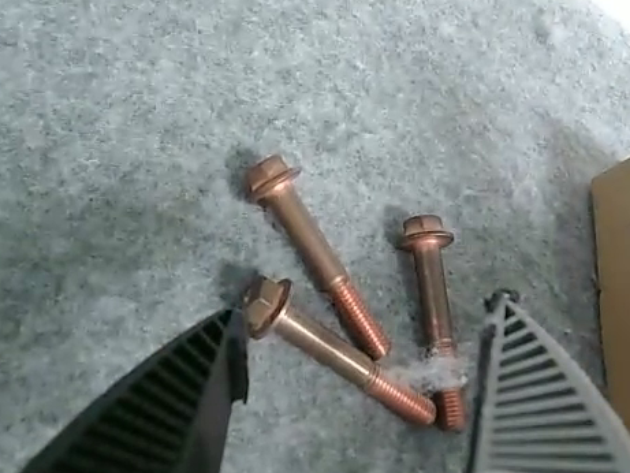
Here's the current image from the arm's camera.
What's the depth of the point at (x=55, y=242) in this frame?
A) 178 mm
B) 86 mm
A) 178 mm
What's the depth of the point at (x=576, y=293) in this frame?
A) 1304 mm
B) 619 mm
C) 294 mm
C) 294 mm
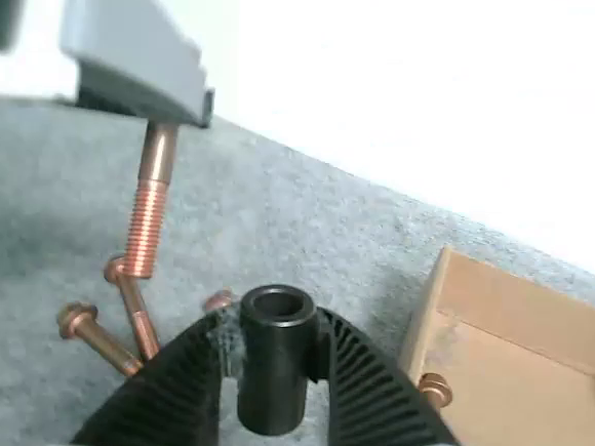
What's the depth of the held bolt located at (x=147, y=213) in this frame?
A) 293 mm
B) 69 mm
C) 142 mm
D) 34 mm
C) 142 mm
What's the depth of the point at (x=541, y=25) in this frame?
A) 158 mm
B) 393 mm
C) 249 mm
B) 393 mm
